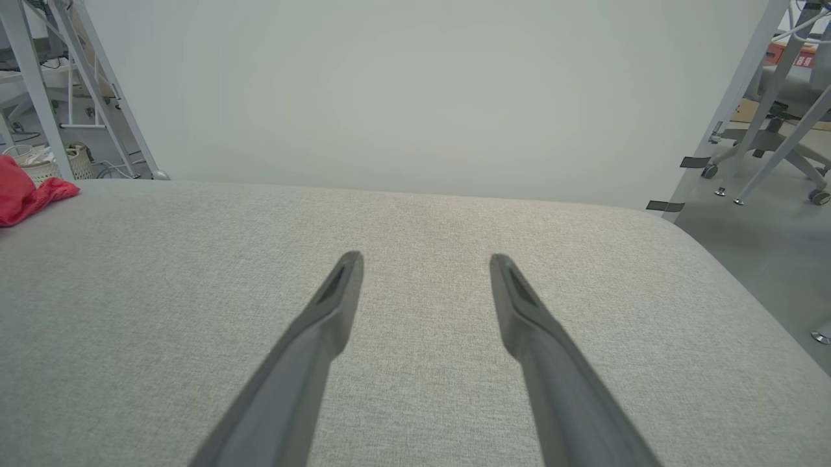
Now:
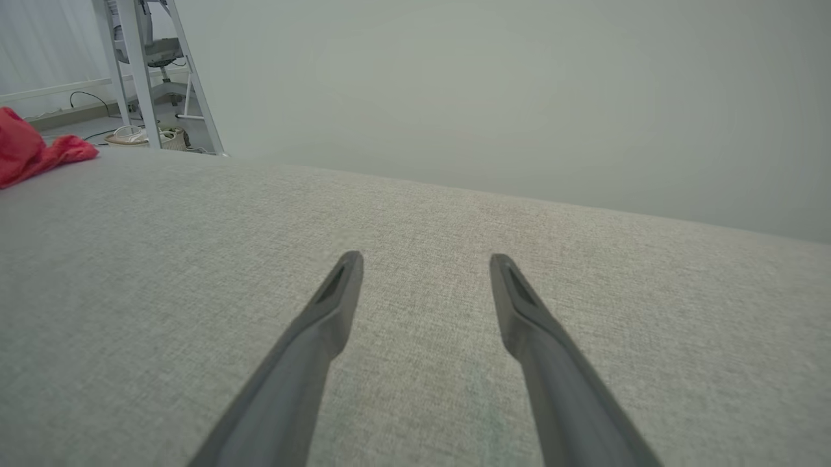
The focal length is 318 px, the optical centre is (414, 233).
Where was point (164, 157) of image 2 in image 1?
[142, 187]
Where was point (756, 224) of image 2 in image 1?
[565, 194]
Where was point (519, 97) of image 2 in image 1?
[414, 122]
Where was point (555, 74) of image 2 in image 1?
[436, 108]
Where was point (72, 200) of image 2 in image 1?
[102, 231]
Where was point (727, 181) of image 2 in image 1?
[545, 170]
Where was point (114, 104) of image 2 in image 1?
out of view
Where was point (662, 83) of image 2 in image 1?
[500, 113]
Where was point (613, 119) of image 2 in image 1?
[475, 135]
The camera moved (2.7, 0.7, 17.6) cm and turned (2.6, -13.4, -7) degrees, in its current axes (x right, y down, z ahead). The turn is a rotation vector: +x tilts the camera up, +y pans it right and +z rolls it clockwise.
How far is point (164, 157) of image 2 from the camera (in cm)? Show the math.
In image 1: (142, 187)
Lens distortion: small
With the camera's turn undone = (142, 187) rotated by (-2.6, 13.4, 7) degrees = (257, 183)
Shift in x = 257 - 164 = 93 px
Pixels from centre = 257 - 414 = -157 px
Depth = (focal length * move right - pixels from centre * move ahead) / shift = (318 * 2.7 - (-157) * 17.6) / 93 = (858.6 - (-2763.2)) / 93 = 3621.8 / 93 = 38.9 cm
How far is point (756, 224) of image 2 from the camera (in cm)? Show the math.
In image 1: (565, 194)
Lens distortion: too large to triangulate
Estimated depth ≈ 37.1 cm
